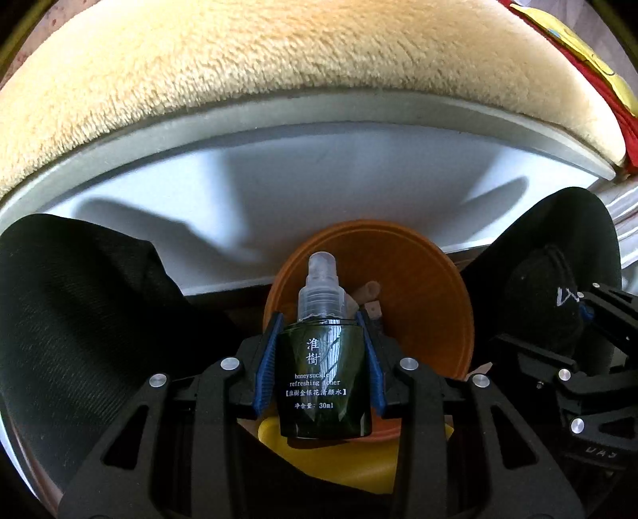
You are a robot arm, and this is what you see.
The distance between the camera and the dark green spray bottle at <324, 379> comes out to 8 centimetres.
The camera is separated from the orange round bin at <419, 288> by 32 centimetres.
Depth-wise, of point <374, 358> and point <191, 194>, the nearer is point <374, 358>.
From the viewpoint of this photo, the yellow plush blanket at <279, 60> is 6 centimetres away.
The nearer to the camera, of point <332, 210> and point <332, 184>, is point <332, 184>.
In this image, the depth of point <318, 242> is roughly 25 centimetres.
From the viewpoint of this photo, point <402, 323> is 37 centimetres away.
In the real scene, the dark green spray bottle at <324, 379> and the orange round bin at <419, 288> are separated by 27 centimetres, point to point.
